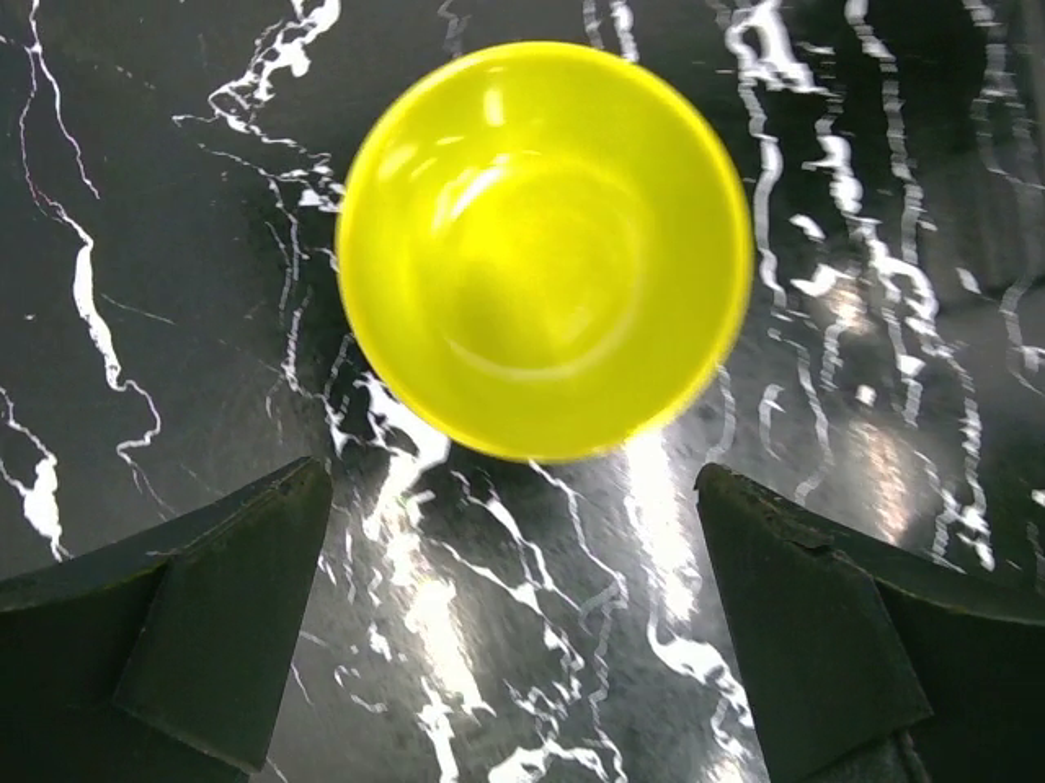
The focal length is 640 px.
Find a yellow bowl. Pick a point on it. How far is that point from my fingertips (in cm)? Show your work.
Where the fingertips would meet: pixel (516, 480), depth ≈ 14.9 cm
Yellow bowl: pixel (546, 224), depth ≈ 21.1 cm
Forward = object depth − fingertip depth = 21.1 − 14.9 = 6.2 cm
Right of the fingertips ≈ 0.9 cm
Down from the fingertips ≈ -7.7 cm
Distance = √(forward² + right² + down²) = √(6.2² + 0.9² + (-7.7)²) = 9.9 cm
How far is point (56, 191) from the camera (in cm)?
20.6
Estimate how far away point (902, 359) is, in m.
0.243
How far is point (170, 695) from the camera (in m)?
0.080
